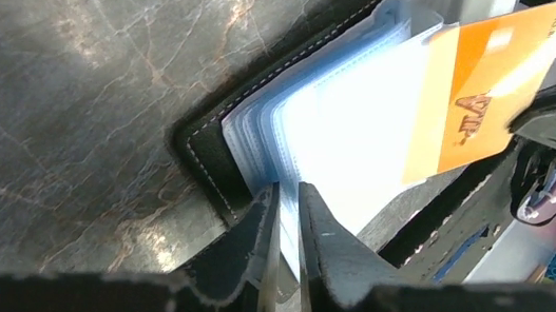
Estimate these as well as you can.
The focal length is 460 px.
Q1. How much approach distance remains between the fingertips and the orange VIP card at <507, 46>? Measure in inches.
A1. 1.5 in.

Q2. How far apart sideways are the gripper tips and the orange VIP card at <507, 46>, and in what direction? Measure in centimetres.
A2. Right 7.4 cm.

